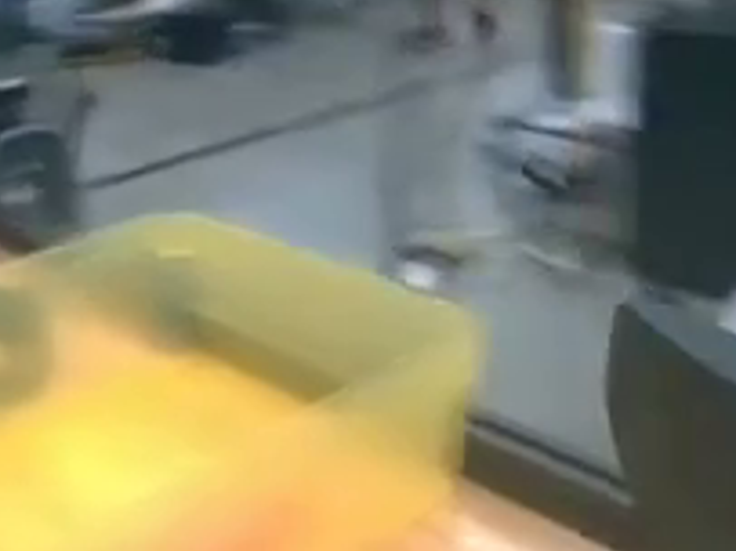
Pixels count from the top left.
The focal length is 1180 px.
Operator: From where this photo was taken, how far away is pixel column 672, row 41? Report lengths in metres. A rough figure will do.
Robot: 2.45m from the camera.
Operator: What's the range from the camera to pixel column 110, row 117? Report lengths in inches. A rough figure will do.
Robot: Close to 162in.
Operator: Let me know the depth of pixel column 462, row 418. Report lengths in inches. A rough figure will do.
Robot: Pixel column 462, row 418 sits about 17in away.
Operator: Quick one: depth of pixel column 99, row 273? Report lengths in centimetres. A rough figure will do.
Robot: Somewhere near 52cm.
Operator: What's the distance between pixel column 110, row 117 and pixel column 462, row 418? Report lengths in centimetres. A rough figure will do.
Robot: That's roughly 385cm.
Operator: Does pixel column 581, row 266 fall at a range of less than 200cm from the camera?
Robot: No.
